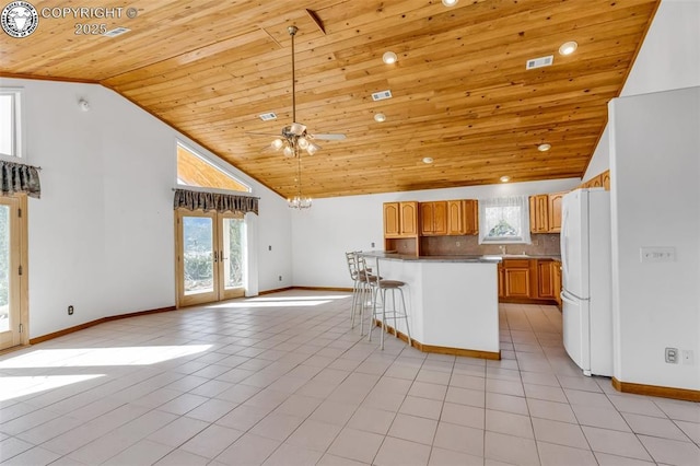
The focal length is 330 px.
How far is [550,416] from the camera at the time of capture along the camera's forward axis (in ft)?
7.70

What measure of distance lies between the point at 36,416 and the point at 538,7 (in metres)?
5.59

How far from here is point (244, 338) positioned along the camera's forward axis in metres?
4.34

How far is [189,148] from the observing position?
6.64 meters

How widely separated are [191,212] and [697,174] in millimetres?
7082

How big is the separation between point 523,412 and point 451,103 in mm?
3919

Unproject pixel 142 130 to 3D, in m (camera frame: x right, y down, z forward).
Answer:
(-3.69, -1.82, 5.87)

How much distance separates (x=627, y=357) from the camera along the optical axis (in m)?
2.68

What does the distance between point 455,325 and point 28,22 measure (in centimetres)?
532

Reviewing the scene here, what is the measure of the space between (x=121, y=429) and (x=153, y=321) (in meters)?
3.52

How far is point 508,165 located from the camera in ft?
20.4

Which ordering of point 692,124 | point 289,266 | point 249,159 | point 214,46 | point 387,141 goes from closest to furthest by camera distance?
point 692,124 < point 214,46 < point 387,141 < point 249,159 < point 289,266

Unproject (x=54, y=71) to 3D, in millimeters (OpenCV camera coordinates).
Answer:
(-3976, -2168, 4434)

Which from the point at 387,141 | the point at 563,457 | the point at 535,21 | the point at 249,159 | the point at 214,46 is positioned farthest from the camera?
the point at 249,159

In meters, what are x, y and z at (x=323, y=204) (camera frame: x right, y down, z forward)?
(-0.69, -0.75, 8.54)

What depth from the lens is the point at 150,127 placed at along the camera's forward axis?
5.98 metres

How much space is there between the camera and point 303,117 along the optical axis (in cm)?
536

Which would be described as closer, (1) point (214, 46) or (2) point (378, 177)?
(1) point (214, 46)

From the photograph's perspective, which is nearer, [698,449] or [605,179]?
[698,449]

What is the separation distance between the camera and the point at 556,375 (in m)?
3.04

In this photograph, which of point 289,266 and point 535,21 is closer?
point 535,21

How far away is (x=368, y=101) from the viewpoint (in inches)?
191

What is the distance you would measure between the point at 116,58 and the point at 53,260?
2874 mm
